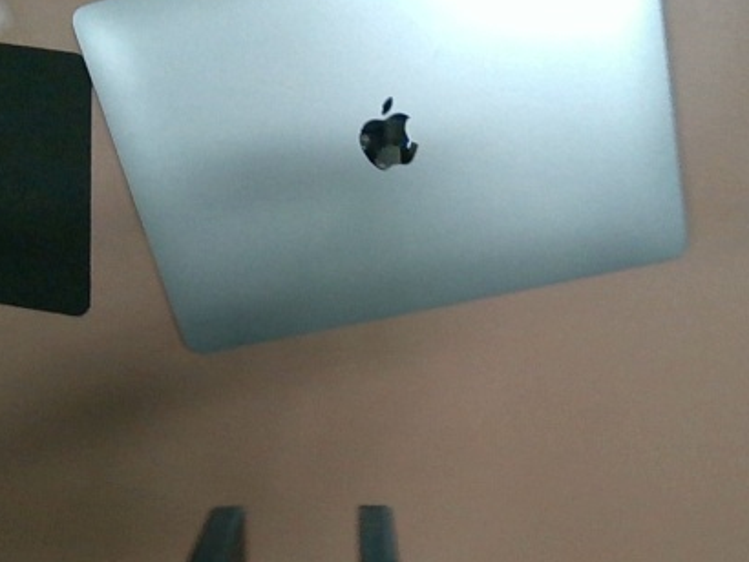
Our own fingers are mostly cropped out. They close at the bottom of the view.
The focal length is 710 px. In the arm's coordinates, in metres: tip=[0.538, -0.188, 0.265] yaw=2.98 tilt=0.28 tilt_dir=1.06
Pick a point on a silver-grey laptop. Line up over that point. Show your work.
Silver-grey laptop: at (386, 117)
Going straight down, the gripper lands at: (369, 232)
Error right in the image ≈ 0.011 m
Error up in the image ≈ 0.066 m
Image right, in the arm's axes = (cos(yaw), sin(yaw)) = (cos(2.98), sin(2.98)) = (-0.987, 0.161)
Image up, in the arm's axes = (-sin(yaw), cos(yaw)) = (-0.161, -0.987)
Move = error right × image right + error up × image up = 0.011 × (-0.987, 0.161) + 0.066 × (-0.161, -0.987) = (-0.021, -0.063) m
Target = tip + move = (0.538, -0.188) + (-0.021, -0.063) = (0.517, -0.251) m
Distance to move = √((-0.021)² + (-0.063)²) = 0.066 m
Lined up before moving (within 0.02 m)? 0.066 ≥ 0.02, so no
